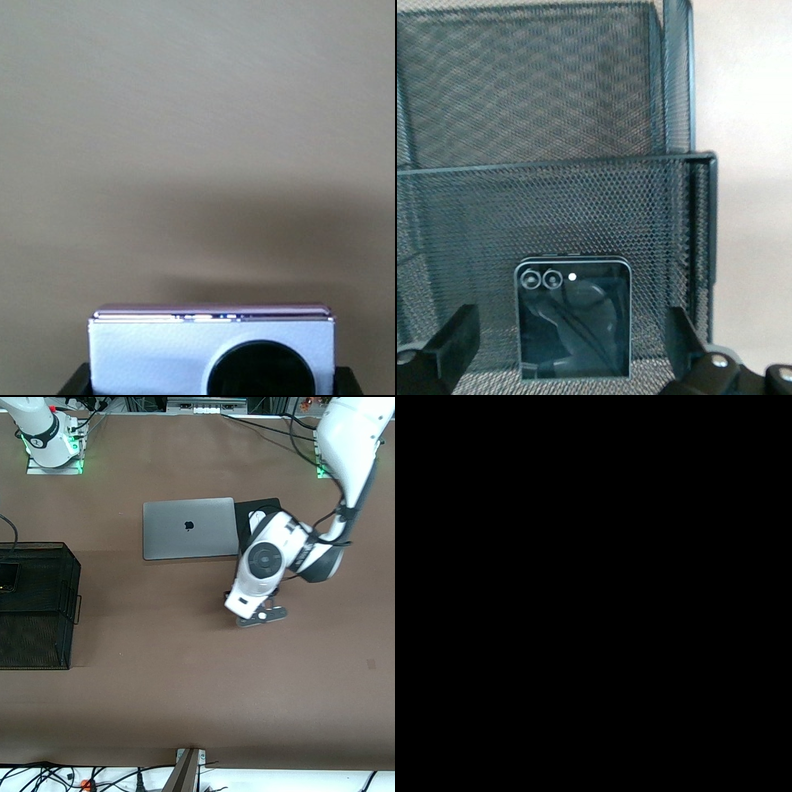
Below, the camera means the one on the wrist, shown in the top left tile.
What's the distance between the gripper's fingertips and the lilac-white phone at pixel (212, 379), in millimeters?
38 mm.
